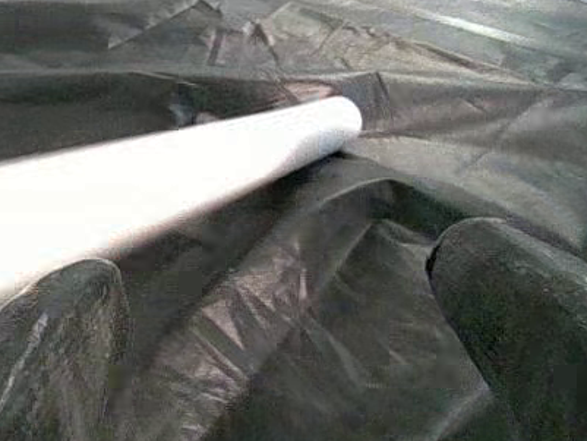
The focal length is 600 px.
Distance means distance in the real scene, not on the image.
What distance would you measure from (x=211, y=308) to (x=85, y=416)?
0.231ft

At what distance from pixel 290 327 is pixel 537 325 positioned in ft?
0.251

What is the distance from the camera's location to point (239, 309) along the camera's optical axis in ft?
0.484

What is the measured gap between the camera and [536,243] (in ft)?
0.282

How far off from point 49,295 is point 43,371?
0.039ft

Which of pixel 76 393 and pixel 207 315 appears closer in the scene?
pixel 76 393

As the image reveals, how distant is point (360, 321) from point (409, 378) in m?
0.018

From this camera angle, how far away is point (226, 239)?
16.8cm

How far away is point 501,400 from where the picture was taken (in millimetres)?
88

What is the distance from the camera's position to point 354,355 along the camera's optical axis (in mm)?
145

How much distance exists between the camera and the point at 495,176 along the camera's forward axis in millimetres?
202

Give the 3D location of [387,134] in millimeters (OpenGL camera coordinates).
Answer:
(34, 31, -220)

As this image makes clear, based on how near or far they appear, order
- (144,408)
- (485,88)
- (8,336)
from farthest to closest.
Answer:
(485,88), (144,408), (8,336)

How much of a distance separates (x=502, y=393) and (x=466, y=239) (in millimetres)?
23

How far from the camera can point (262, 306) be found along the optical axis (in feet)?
0.489

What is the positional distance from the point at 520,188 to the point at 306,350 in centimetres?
9.7

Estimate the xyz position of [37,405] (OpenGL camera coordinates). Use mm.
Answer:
(-28, -20, -63)

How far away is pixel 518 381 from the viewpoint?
0.083 metres

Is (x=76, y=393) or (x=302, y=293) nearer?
(x=76, y=393)

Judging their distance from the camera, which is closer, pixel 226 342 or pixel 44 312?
pixel 44 312

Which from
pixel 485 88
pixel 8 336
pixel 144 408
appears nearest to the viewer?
pixel 8 336

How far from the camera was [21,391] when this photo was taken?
0.062 metres

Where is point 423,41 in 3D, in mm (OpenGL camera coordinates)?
(60, 83, -279)
